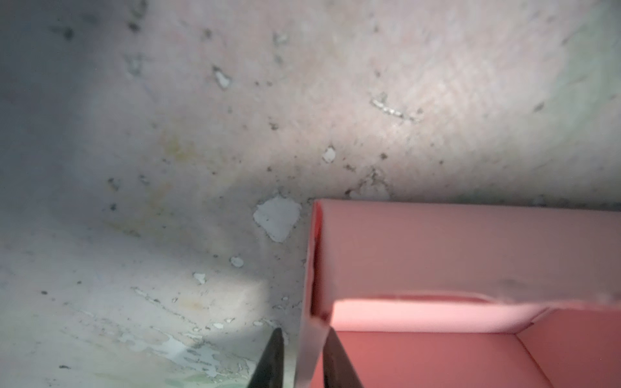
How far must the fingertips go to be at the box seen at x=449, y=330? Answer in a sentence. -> The box is 108 millimetres away.
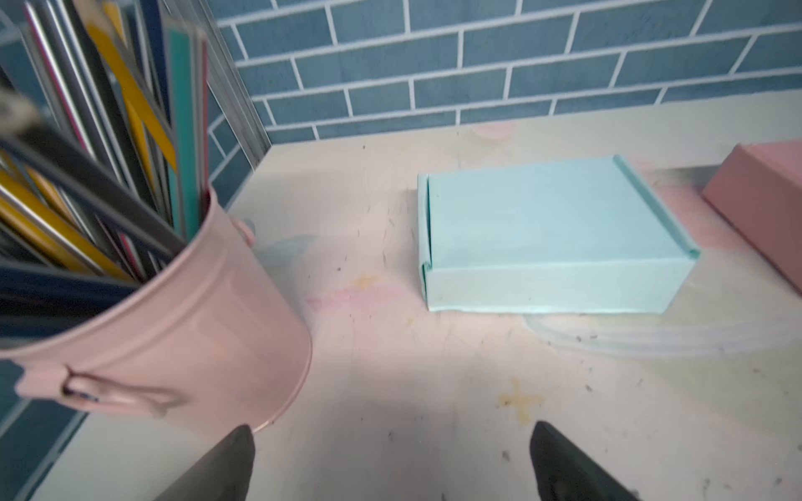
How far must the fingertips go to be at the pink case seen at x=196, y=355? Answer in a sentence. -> The pink case seen at x=196, y=355 is 86 millimetres away.
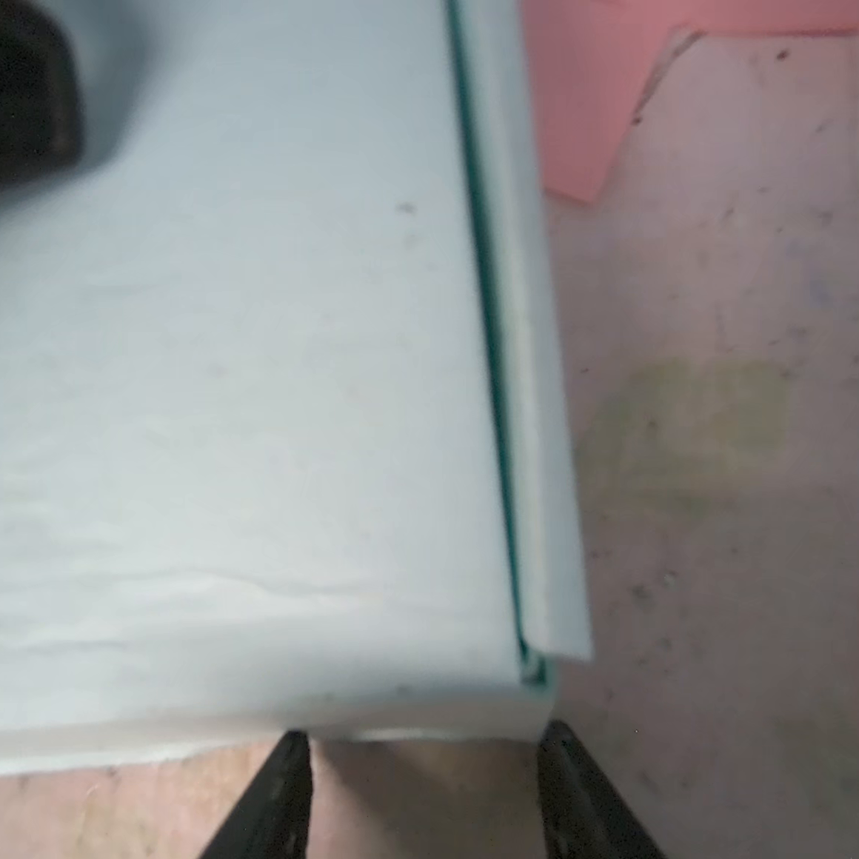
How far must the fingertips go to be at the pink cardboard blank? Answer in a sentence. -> The pink cardboard blank is 138 millimetres away.
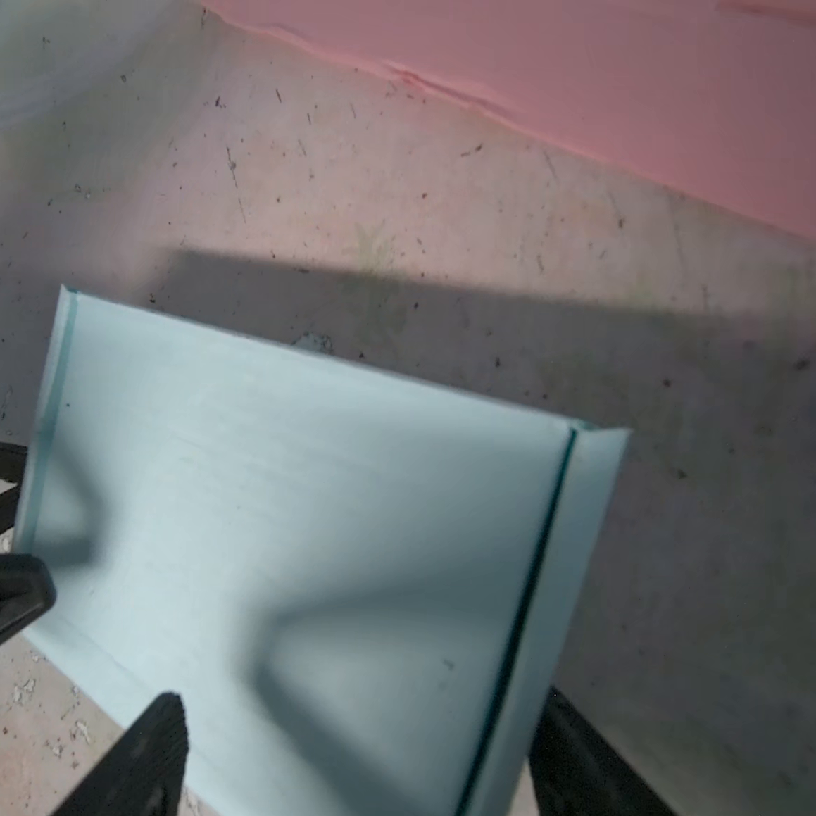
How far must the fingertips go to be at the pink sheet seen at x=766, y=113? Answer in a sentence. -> The pink sheet seen at x=766, y=113 is 147 millimetres away.
